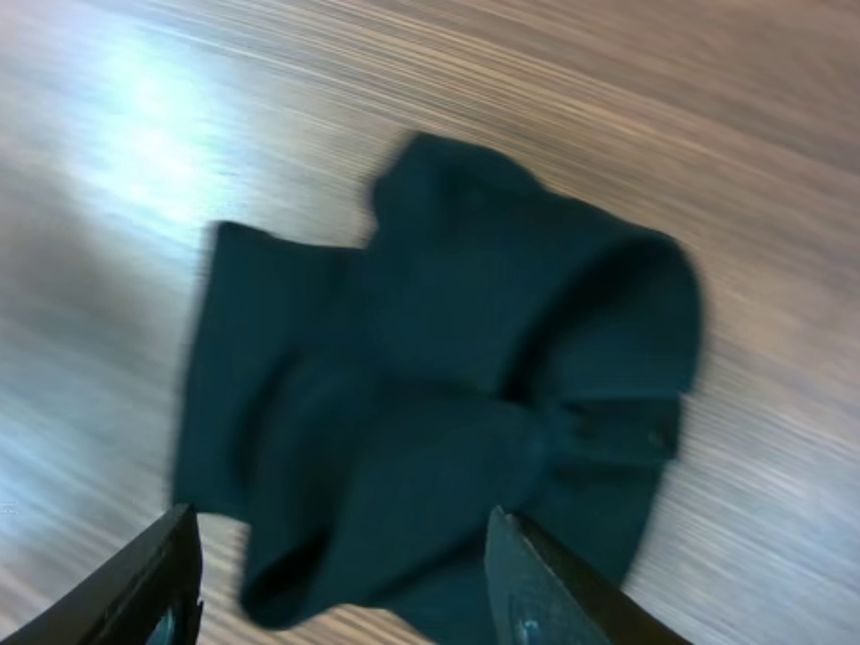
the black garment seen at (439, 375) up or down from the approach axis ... down
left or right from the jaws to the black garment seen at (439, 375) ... right
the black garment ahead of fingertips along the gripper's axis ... 17 cm
